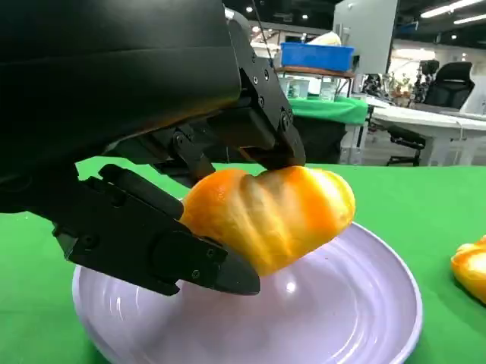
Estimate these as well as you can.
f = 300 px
Along the camera's viewing axis, the plate @ x=350, y=311 is 7 inches out.
Of the bread @ x=268, y=216 and the point at x=146, y=107, the shallower in depth is the point at x=146, y=107.
In this image, the depth of the point at x=268, y=221 is roughly 5 inches.
The range from the camera to the point at x=17, y=199 is 3 inches.
From the viewpoint, the point at x=350, y=153 is farther than the point at x=253, y=220 by approximately 33 inches.
Comparing the point at x=76, y=309 and the point at x=104, y=59, the smaller distance from the camera belongs to the point at x=104, y=59.
